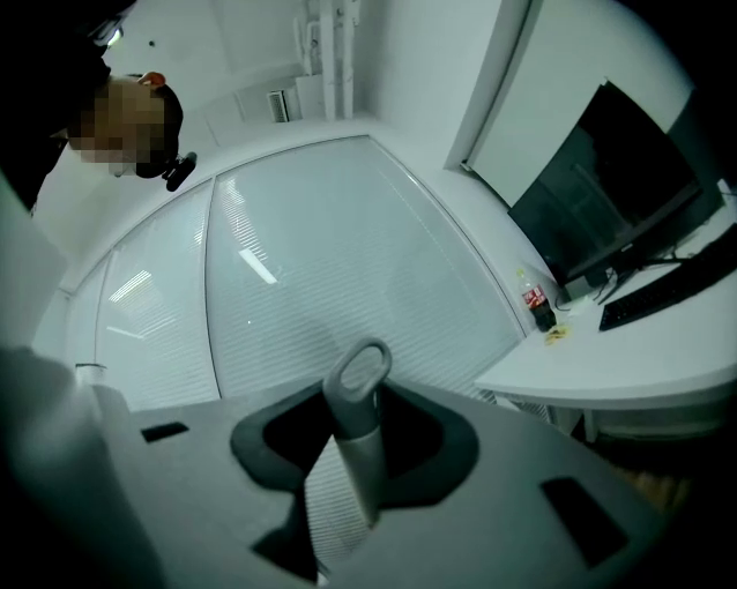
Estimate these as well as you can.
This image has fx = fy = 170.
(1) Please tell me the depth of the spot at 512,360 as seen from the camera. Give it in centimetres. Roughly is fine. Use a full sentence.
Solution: The depth at the spot at 512,360 is 46 cm.
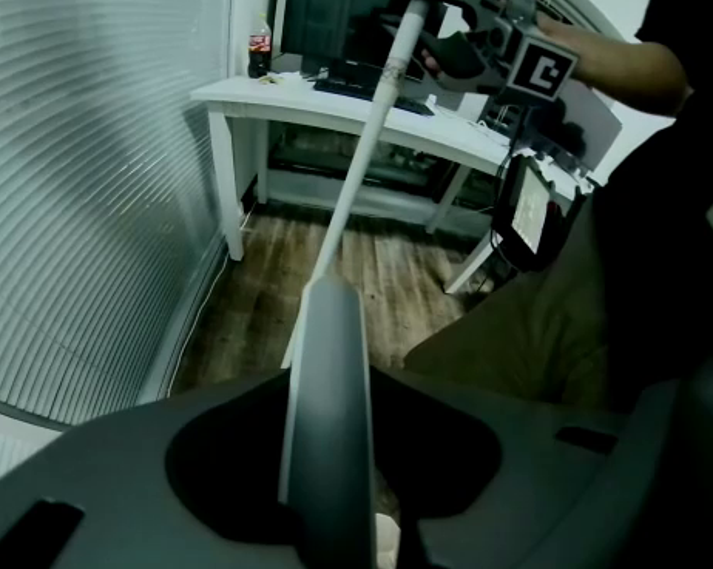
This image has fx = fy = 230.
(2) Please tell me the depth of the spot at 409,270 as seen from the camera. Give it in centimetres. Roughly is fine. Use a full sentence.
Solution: The depth at the spot at 409,270 is 131 cm.
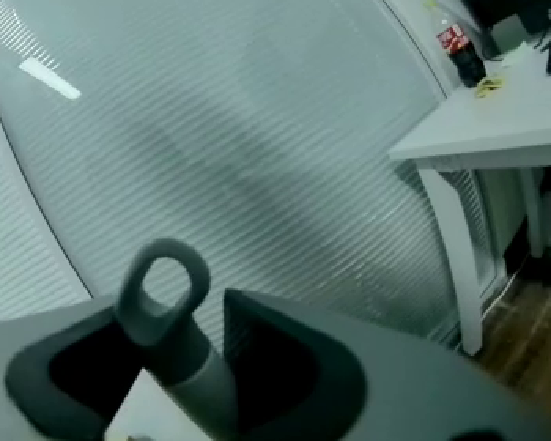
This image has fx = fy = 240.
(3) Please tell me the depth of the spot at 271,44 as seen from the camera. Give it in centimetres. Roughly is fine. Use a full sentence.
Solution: The depth at the spot at 271,44 is 50 cm.
